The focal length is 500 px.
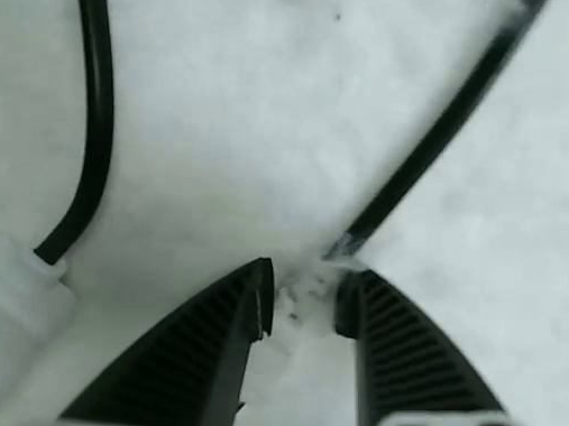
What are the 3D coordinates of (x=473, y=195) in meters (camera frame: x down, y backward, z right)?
(-0.004, -0.110, 0.042)

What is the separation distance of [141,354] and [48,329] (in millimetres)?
49

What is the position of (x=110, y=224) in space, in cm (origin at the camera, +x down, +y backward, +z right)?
(0.3, -12.3, -4.1)

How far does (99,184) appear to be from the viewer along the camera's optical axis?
118 millimetres

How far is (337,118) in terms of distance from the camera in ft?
0.351

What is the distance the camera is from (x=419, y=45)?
10.0 cm

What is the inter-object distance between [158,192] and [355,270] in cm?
5.0

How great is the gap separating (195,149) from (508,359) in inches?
3.64

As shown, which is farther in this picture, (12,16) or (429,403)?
(12,16)

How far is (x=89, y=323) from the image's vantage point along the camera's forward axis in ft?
0.443

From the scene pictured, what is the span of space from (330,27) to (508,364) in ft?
0.305

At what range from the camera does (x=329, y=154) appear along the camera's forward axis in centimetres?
11.0

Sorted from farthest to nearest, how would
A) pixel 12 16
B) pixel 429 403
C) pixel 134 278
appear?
pixel 134 278 > pixel 12 16 > pixel 429 403

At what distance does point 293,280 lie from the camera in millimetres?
124

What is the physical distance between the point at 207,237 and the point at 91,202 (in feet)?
0.089

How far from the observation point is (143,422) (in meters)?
0.082

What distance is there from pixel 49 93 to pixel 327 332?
3.34 inches

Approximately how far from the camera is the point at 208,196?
11.8cm

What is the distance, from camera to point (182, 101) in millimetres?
110

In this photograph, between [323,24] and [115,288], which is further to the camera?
[115,288]

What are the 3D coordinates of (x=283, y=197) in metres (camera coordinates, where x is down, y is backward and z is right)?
(-0.003, -0.116, 0.000)

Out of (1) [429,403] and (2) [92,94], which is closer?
(1) [429,403]

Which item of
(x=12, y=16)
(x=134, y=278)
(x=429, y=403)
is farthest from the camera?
(x=134, y=278)
